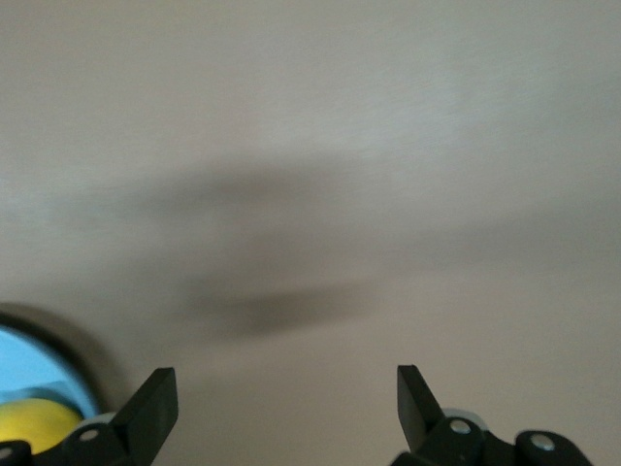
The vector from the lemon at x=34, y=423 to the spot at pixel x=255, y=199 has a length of 0.24 metres.
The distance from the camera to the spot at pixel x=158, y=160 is 0.28 metres.
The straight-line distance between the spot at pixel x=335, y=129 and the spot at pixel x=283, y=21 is 0.08 metres.
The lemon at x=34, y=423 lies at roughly 0.28 metres from the camera.
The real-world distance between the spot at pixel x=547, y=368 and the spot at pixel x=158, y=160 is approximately 0.35 metres.
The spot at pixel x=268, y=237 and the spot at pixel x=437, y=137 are 0.14 metres apart.
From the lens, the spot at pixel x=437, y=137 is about 0.27 metres away.
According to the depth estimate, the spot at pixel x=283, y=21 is 0.25 metres from the camera.
